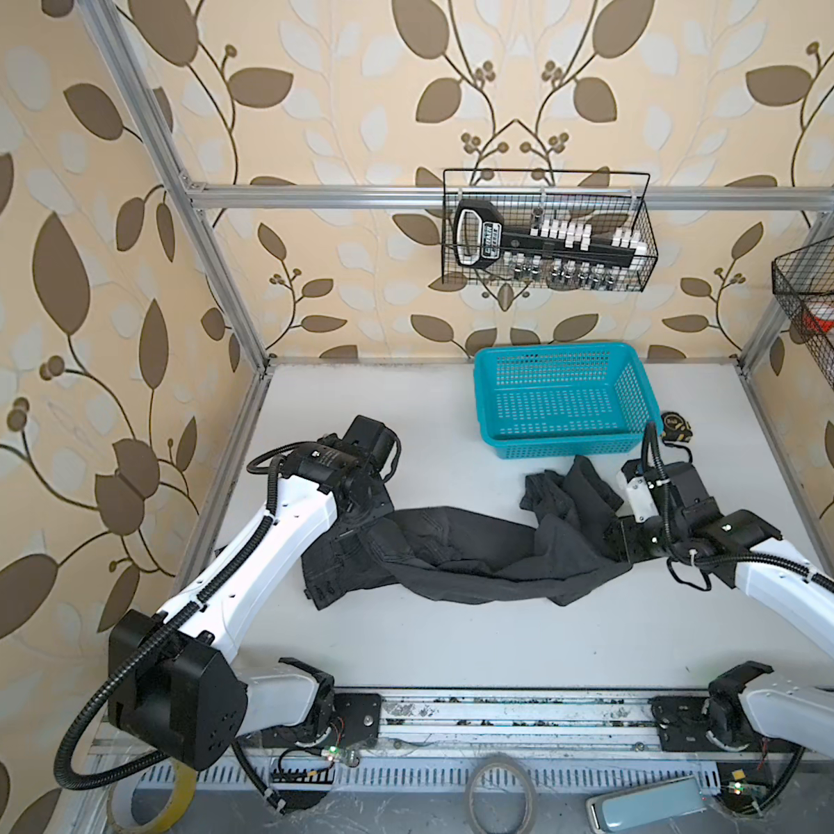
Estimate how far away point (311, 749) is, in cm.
72.2
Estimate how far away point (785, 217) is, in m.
0.985
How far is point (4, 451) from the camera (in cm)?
60.0
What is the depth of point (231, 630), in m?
0.428
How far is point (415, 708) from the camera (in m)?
0.773
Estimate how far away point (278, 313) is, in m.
1.157
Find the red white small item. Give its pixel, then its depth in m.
(822, 320), 0.823 m
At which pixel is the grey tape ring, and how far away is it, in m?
(501, 757), 0.735 m
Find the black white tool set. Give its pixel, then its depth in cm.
(481, 239), 86.5 cm
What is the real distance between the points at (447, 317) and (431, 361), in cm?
12.5
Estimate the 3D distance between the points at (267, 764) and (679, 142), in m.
1.169
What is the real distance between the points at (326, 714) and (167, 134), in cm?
94.8
